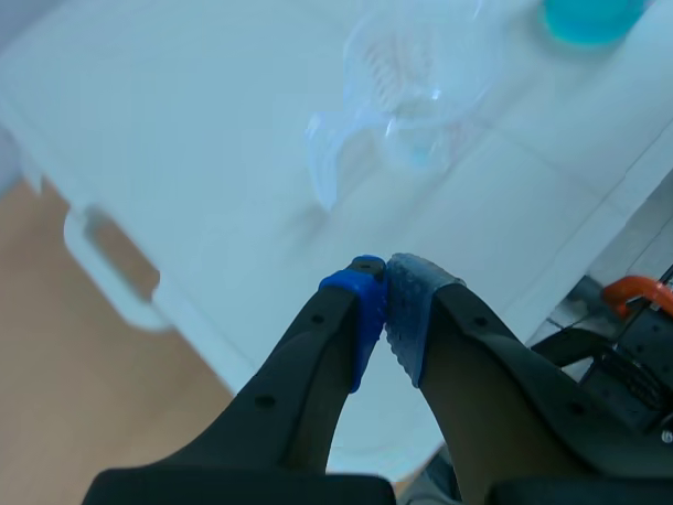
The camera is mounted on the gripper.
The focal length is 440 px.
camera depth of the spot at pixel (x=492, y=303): 29.1 cm
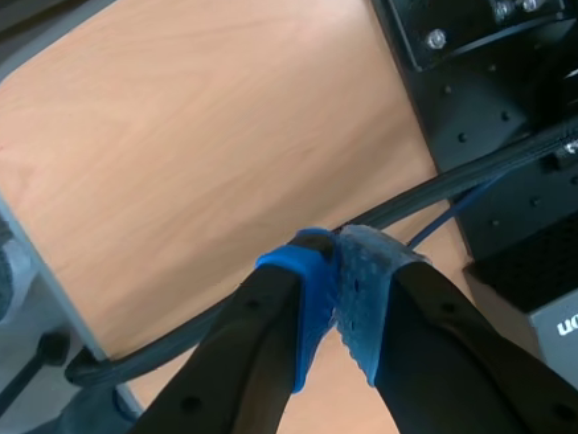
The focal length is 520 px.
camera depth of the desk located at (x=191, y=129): 29.6 cm
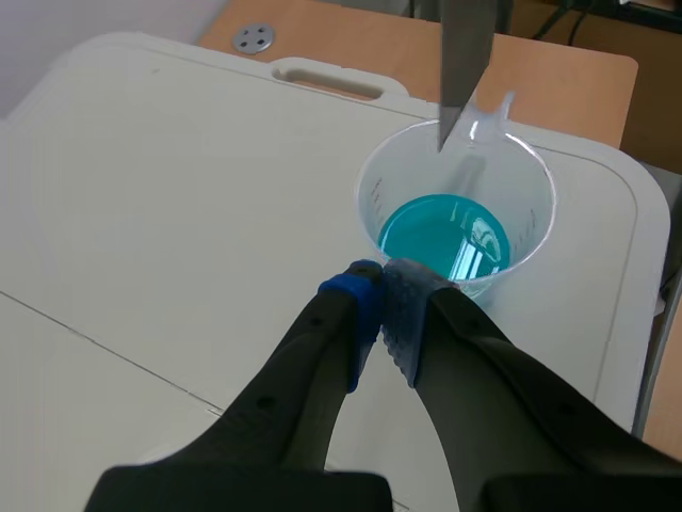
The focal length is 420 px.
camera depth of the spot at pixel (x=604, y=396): 23.1 cm
